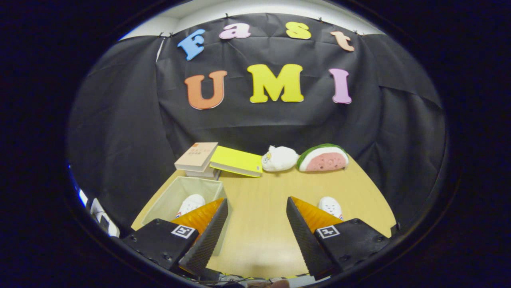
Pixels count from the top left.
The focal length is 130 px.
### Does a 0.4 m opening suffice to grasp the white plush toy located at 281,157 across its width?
yes

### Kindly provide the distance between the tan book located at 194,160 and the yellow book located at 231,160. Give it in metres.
0.191

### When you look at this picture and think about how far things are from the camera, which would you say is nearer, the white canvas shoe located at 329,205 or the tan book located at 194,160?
white canvas shoe

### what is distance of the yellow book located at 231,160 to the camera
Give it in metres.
0.624

